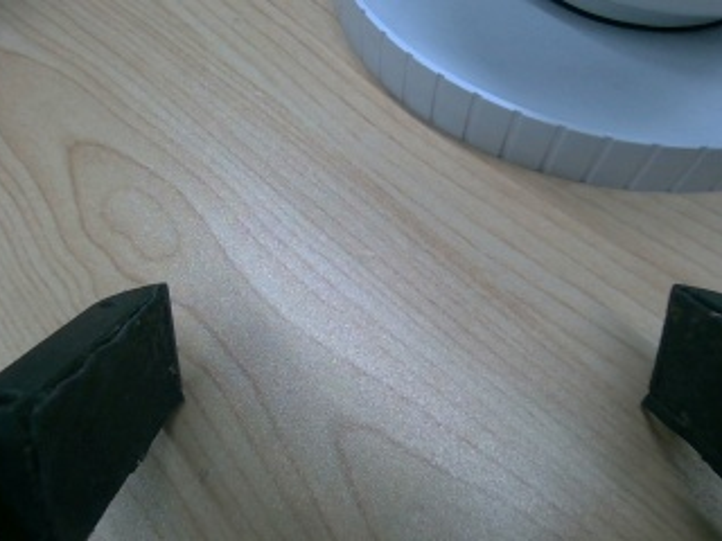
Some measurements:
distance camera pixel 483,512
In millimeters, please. It's 84 millimeters away.
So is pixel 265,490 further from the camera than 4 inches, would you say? nope
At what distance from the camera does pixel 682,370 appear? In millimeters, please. Estimated at 75 millimeters.
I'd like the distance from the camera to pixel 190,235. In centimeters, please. 11.2 centimeters, roughly.
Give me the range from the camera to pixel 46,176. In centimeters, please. Roughly 12.0 centimeters.
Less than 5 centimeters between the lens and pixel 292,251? nope
